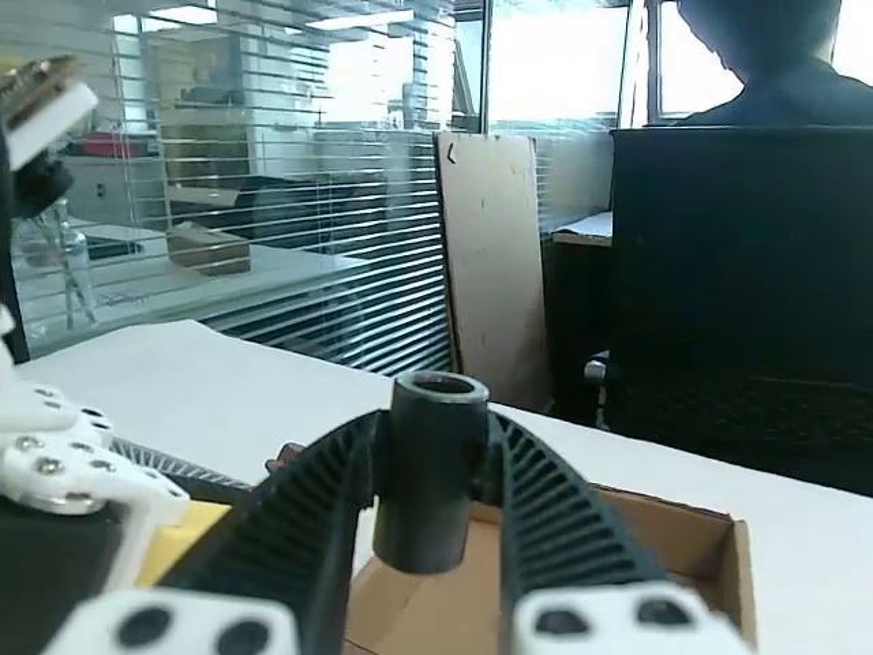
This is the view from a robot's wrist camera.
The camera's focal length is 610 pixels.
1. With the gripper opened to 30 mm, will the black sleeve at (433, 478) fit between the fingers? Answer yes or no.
Yes.
